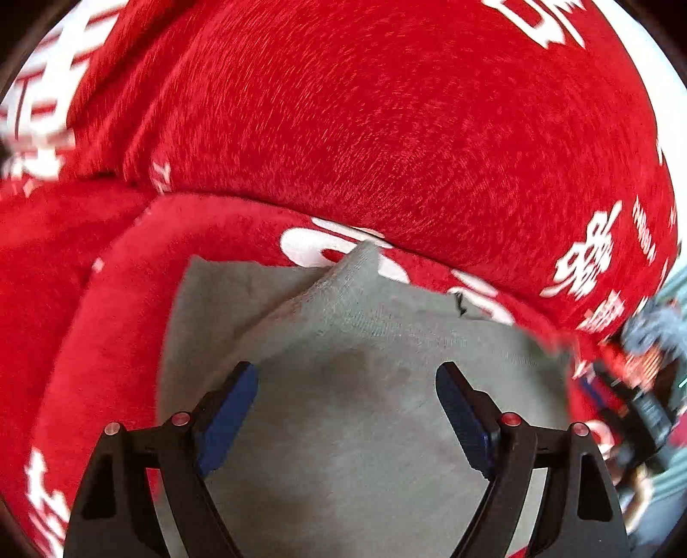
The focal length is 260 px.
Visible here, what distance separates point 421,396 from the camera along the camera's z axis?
0.189m

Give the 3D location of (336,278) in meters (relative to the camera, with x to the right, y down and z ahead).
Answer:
(-0.007, -0.011, 0.204)

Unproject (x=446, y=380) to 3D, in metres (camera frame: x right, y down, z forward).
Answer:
(0.042, 0.037, 0.101)

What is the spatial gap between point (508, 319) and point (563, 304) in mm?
177

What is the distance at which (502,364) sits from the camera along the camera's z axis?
247mm

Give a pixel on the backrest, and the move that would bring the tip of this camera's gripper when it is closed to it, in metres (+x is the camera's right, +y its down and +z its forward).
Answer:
(386, 128), offset (0.032, -0.163, 0.046)

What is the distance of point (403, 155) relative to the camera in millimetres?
193

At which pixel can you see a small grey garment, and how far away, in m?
[344,386], 0.170 m

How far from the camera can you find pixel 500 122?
16.6 cm

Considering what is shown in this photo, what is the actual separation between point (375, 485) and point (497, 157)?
0.909ft

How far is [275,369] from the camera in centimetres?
15.6

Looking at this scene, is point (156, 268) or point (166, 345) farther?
point (156, 268)

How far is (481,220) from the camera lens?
239 mm

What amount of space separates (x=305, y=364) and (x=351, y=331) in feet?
0.152

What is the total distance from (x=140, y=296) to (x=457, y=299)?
0.308 m

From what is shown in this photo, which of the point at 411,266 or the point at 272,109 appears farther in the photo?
the point at 411,266

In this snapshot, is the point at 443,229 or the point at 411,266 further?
the point at 411,266

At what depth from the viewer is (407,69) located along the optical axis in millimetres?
143

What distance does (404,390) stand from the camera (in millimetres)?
186
